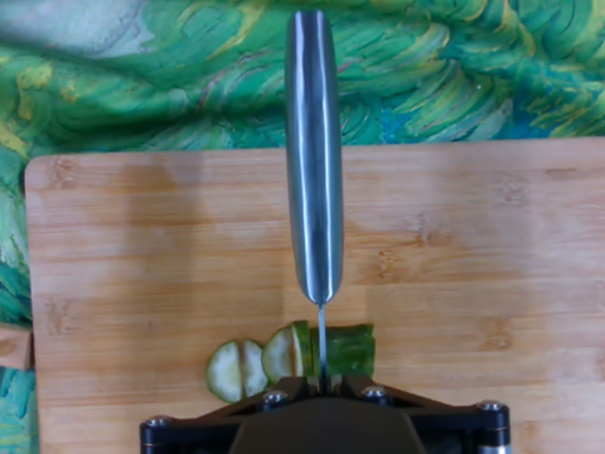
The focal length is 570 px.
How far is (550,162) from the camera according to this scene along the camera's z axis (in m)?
0.311

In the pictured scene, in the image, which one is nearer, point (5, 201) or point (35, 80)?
point (35, 80)

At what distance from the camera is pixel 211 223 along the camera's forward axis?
12.53 inches

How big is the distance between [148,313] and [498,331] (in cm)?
19.5

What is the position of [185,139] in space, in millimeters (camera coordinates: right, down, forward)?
(-66, -50, 330)

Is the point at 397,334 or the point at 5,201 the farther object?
the point at 5,201

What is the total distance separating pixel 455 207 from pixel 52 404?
0.815 feet

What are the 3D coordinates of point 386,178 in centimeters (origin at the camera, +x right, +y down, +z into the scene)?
(4.7, -2.7, 31.4)

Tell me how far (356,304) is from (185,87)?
0.149 metres

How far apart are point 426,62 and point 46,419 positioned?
11.31 inches

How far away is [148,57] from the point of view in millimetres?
321

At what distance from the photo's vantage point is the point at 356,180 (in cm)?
31.5

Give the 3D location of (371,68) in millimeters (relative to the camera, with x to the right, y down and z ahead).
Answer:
(38, -87, 312)

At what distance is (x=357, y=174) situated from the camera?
1.033 feet

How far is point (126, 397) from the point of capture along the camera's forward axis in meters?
0.321

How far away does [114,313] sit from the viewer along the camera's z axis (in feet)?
1.052

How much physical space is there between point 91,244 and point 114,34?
11.7 cm

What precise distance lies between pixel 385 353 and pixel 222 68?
178mm

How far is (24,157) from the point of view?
33.0cm

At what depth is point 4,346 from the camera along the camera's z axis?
0.319 m
